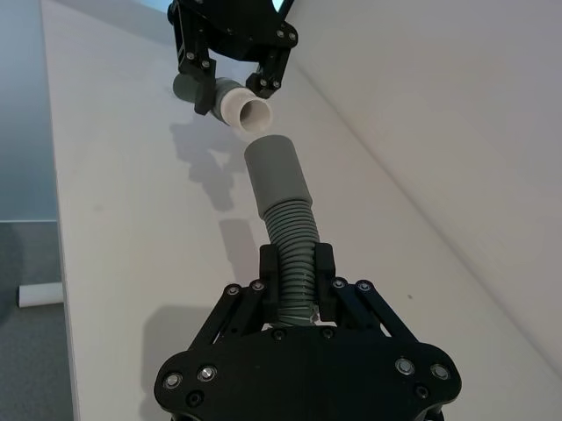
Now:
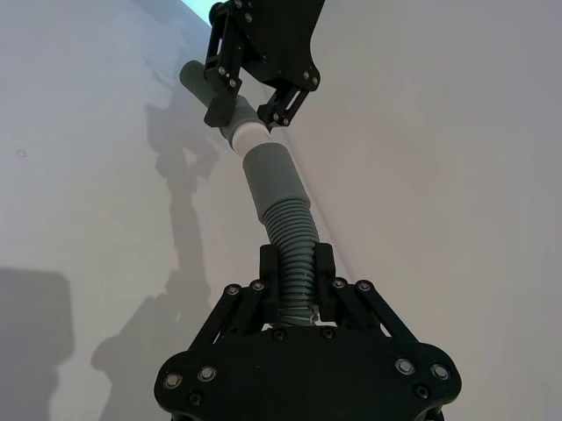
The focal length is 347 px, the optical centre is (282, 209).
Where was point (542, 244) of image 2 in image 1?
out of view
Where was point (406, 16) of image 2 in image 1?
out of view
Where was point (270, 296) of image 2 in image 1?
on the gripper
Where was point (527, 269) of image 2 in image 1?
out of view
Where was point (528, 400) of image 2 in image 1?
out of view
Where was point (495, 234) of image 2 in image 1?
out of view
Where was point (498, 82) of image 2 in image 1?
out of view
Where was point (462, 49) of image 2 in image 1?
out of view
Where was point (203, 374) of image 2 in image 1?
on the gripper
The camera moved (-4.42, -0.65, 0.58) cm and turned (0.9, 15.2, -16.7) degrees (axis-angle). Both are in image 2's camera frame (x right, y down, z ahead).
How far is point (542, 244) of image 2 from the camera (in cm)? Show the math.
In image 1: out of view, so can't triangulate
Estimated depth ≈ 48.6 cm
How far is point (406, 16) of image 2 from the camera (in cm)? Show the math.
In image 1: out of view, so can't triangulate
Estimated depth ≈ 66.8 cm
